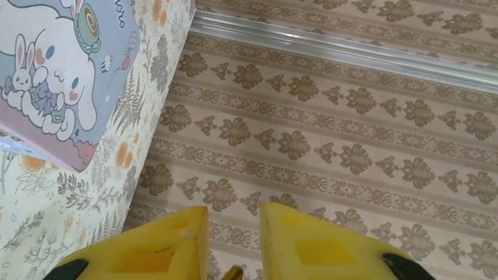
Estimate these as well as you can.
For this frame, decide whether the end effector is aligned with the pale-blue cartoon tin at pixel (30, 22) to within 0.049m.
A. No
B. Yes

A

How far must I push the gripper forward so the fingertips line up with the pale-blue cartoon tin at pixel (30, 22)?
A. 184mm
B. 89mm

B

